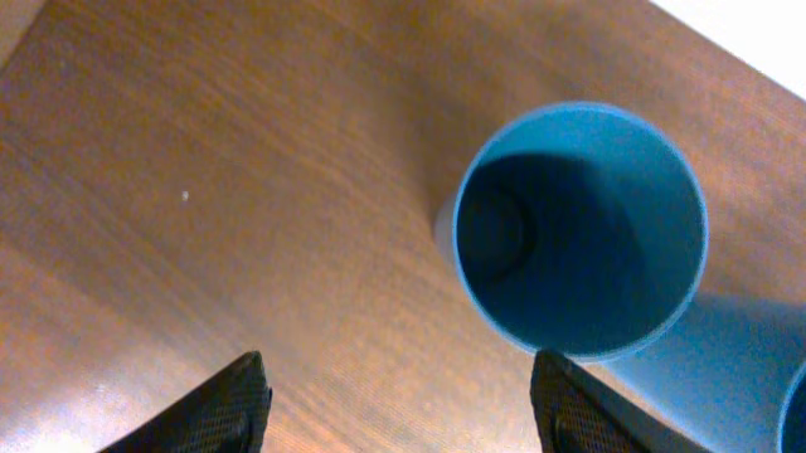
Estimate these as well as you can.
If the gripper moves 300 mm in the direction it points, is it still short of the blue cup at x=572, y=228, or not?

nope

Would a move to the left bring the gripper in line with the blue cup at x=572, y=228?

nope

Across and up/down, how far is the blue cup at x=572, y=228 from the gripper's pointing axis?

right: 104 mm and down: 39 mm

